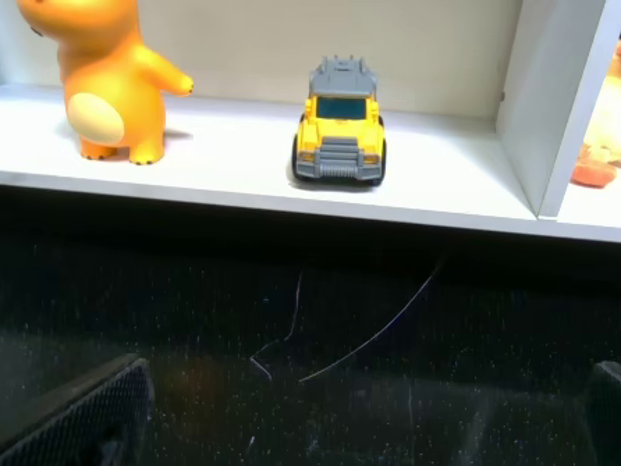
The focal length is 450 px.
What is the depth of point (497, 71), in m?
0.419
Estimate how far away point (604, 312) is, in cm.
35.6
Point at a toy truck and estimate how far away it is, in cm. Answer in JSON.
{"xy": [339, 139], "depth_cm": 28.6}
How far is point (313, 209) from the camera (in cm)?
30.6
